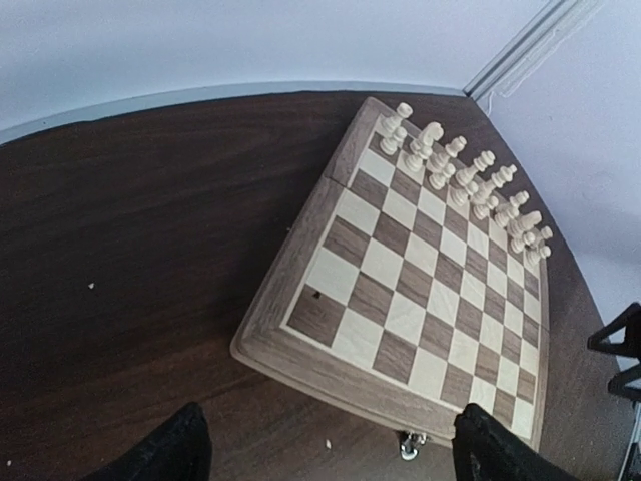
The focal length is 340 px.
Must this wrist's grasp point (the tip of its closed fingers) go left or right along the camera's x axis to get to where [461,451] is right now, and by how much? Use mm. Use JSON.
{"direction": "right", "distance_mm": 40}

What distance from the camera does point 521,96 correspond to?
51.6 centimetres

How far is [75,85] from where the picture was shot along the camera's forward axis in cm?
19.5

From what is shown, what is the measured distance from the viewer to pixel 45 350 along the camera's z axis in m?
0.14

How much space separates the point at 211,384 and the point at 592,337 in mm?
377

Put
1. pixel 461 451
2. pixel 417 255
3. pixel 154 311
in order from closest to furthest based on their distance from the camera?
pixel 461 451
pixel 154 311
pixel 417 255

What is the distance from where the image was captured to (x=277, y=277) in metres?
0.20

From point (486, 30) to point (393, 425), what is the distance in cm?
53.3

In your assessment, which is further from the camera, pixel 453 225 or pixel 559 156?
pixel 559 156

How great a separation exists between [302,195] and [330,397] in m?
0.15

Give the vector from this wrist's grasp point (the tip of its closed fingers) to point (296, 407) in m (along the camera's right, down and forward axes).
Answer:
(-0.022, 0.046, 0.103)

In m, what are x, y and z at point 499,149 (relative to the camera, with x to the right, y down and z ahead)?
(0.276, -0.163, 0.485)

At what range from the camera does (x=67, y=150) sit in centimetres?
19.1

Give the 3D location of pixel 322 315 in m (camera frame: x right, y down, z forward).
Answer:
(-0.005, 0.040, 0.203)

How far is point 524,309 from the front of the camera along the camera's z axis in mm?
300

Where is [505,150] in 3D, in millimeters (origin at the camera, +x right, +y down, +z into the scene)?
(295, -166, 497)

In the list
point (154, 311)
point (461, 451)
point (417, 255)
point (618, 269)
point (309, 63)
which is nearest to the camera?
point (461, 451)

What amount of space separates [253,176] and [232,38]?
13.1 cm

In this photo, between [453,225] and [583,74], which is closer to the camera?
[453,225]

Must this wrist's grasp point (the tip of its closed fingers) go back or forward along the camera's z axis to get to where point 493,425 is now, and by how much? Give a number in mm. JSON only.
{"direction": "back", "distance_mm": 19}

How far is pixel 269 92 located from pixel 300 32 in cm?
6.9

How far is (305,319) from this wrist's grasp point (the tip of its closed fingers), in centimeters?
10.6

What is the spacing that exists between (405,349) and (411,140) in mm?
212

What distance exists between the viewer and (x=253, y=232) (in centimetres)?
23.5

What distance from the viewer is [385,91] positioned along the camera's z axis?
399 mm

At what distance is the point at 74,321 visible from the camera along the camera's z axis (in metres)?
0.16

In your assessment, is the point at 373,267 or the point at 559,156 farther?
the point at 559,156
